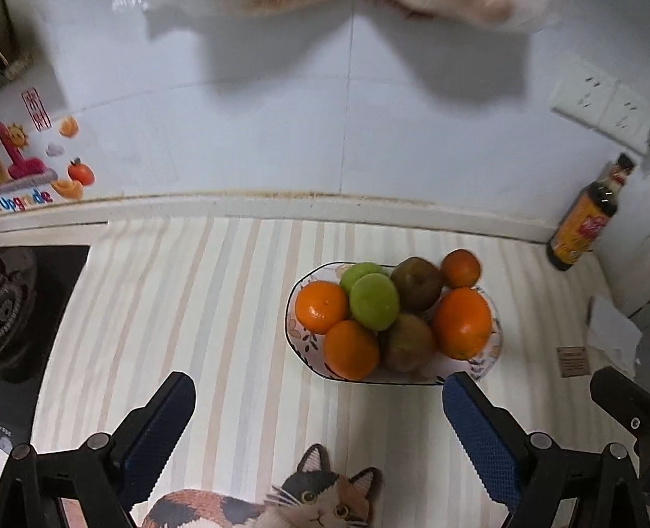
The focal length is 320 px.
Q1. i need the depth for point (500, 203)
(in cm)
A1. 44.5 cm

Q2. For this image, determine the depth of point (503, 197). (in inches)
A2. 17.1 in

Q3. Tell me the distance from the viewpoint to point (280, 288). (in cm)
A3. 41.8 cm

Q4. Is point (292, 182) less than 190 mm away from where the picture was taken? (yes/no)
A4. no

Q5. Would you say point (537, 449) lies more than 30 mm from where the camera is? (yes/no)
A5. yes

